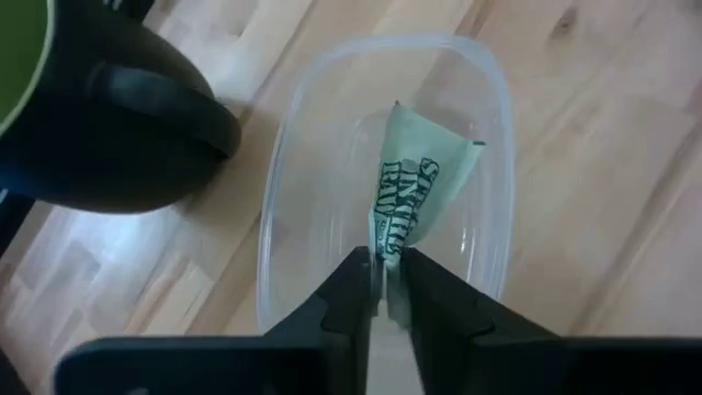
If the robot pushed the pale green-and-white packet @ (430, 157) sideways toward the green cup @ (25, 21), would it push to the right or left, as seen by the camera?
Left
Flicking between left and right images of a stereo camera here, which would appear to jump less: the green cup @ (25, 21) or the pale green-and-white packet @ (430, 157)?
The green cup
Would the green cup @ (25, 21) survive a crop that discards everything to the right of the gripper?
Yes
